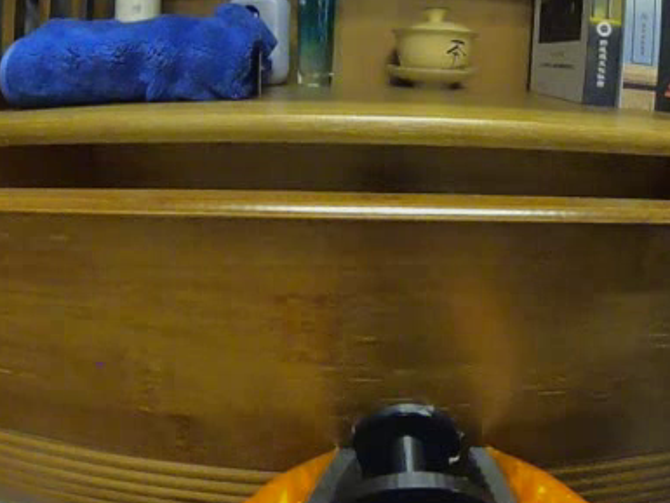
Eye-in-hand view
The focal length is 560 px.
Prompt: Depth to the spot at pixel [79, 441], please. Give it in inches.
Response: 6.3 inches

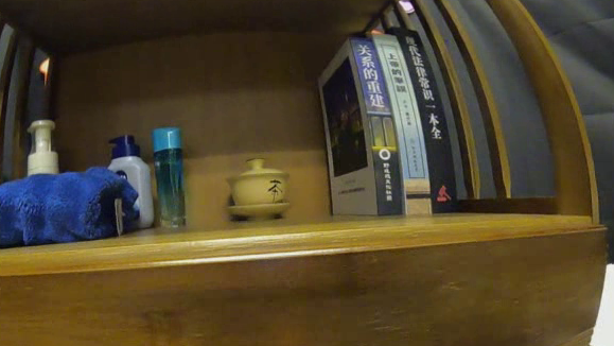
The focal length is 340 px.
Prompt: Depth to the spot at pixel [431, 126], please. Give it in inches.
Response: 15.1 inches

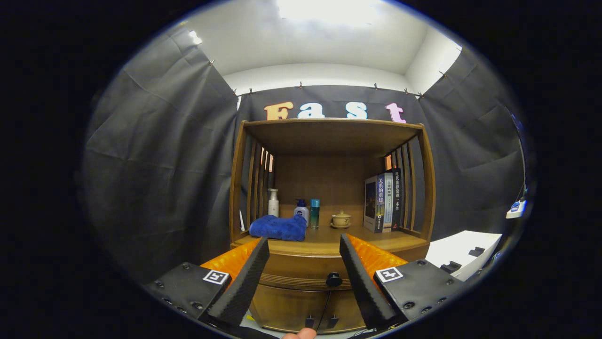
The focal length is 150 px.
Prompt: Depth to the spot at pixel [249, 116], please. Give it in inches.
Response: 47.1 inches

